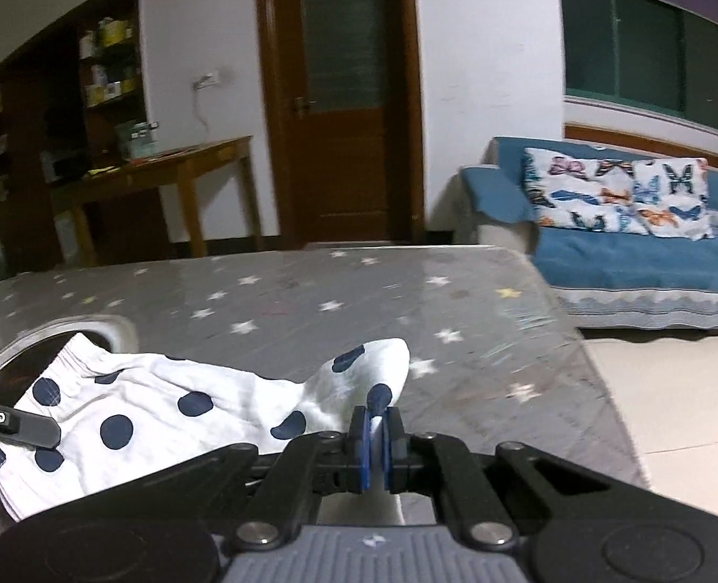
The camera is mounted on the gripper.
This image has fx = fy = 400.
Let me check the distance from the surface at <250, 152> to the surface at <462, 270>.
2.02 meters

Give me the range from the camera to the surface at <252, 429>.
0.17 meters

Guess how far the surface at <462, 270> is from the lens.
0.49 meters

Based on this photo, what's the distance between the surface at <79, 151> and the surface at <251, 130>?
2.45 meters

I'd like the distance from the camera to the surface at <700, 289>.
1.19 meters

Which is further off, the surface at <336, 105> or the surface at <79, 151>?
the surface at <79, 151>

i need the depth for the surface at <250, 152>
2.19 meters

Compute the depth of the surface at <251, 130> in camera coordinates.
2.13 meters

